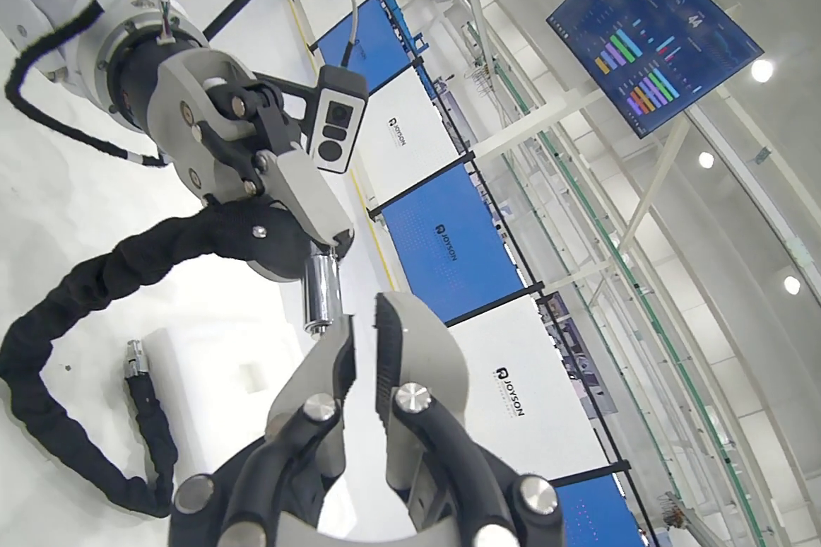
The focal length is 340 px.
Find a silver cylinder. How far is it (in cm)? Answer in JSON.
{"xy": [323, 307], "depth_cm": 15.5}
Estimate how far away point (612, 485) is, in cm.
235.3
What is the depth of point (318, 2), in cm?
402.1
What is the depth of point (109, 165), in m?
0.39
